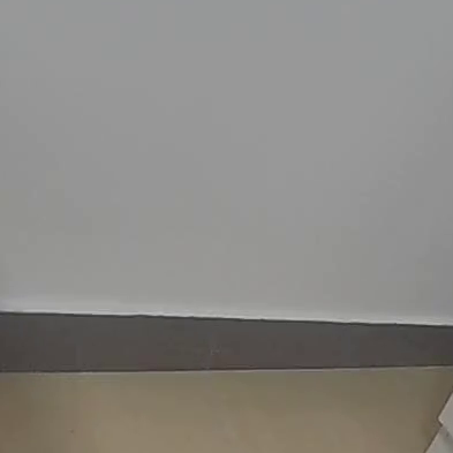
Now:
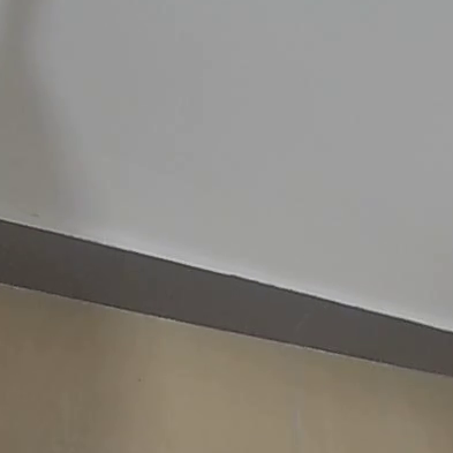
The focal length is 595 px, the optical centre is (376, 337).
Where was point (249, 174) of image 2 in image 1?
[130, 216]
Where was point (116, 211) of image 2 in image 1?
[16, 278]
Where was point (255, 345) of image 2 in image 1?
[175, 378]
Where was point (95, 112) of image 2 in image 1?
out of view
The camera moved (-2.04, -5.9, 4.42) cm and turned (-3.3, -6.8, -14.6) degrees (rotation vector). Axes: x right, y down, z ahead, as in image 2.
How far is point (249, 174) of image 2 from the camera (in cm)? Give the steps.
In image 1: (130, 216)
Lens distortion: too large to triangulate
Depth ≈ 61.7 cm
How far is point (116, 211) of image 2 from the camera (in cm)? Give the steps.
In image 1: (16, 278)
Lens distortion: too large to triangulate
Depth ≈ 61.2 cm
